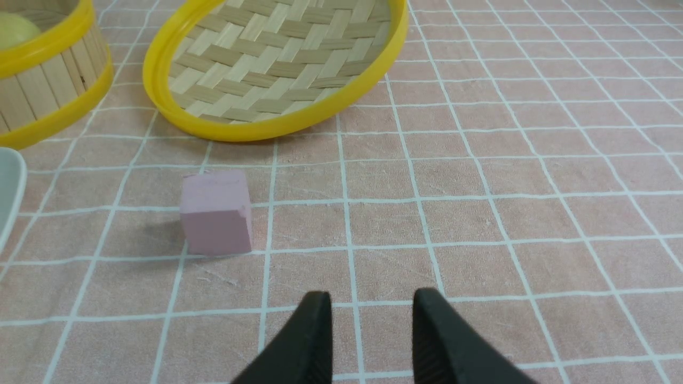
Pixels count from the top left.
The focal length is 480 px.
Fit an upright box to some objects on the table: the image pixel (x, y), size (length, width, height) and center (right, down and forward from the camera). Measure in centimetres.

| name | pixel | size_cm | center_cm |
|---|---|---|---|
| pink cube | [215, 212] | [3.6, 3.2, 3.5] | [-7.0, 1.4, 28.2] |

